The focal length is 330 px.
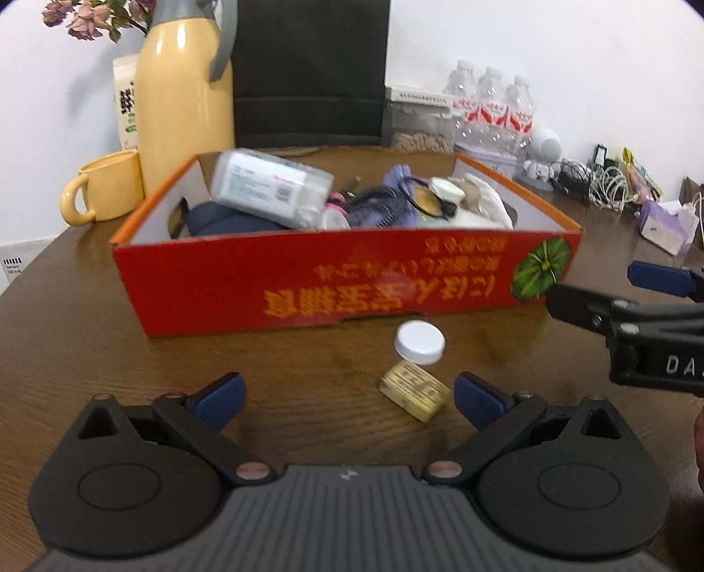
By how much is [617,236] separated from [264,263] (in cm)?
57.7

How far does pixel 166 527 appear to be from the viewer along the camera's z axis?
38mm

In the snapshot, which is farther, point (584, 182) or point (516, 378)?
point (584, 182)

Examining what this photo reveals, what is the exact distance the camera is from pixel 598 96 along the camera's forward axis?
507mm

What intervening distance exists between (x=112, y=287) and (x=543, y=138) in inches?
29.22

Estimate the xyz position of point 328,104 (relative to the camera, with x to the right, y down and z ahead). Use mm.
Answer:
(-33, -294, 451)

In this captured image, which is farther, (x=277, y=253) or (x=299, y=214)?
(x=299, y=214)

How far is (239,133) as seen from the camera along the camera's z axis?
46.7cm

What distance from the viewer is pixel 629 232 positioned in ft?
1.490

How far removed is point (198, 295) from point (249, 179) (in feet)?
0.291

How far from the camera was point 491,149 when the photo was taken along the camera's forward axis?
516mm

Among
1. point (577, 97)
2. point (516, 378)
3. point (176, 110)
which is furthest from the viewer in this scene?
point (577, 97)

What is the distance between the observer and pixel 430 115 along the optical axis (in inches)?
17.25

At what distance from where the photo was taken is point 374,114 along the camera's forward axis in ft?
1.511

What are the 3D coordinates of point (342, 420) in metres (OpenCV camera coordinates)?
(-0.004, 0.064, 0.158)

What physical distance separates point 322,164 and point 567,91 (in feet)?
2.042

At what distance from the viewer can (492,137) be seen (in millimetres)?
542
